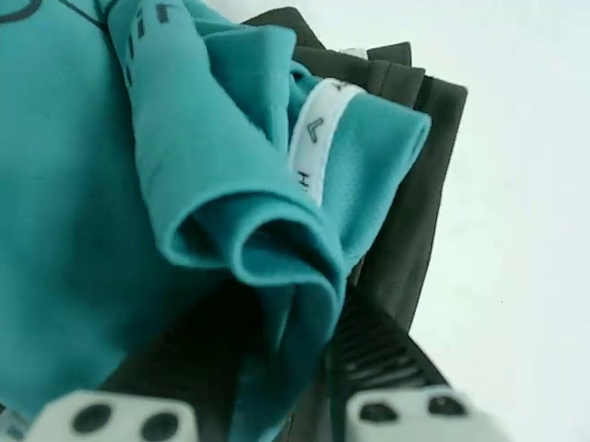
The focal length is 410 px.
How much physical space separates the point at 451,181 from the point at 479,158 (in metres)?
0.022

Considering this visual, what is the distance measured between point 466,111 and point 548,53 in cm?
6.5

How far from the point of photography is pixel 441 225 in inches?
9.60

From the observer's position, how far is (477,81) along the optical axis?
0.240 m

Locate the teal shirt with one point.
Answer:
(184, 184)

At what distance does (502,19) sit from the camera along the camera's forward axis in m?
0.239

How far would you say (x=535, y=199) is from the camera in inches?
10.18

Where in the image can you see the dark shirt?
(406, 213)

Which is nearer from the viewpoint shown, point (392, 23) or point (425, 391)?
point (425, 391)

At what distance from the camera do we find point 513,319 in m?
0.264

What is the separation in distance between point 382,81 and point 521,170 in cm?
15.5

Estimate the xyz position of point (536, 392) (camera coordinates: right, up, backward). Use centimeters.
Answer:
(15.4, -11.3, -27.5)

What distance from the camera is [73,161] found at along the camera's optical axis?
0.121 meters

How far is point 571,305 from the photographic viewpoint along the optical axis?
0.908 feet

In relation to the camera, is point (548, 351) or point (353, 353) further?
point (548, 351)

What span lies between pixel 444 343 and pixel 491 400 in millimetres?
54

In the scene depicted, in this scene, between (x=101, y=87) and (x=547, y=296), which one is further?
(x=547, y=296)

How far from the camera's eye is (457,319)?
0.253m

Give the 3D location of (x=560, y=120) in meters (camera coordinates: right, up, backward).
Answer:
(0.158, 0.062, -0.256)
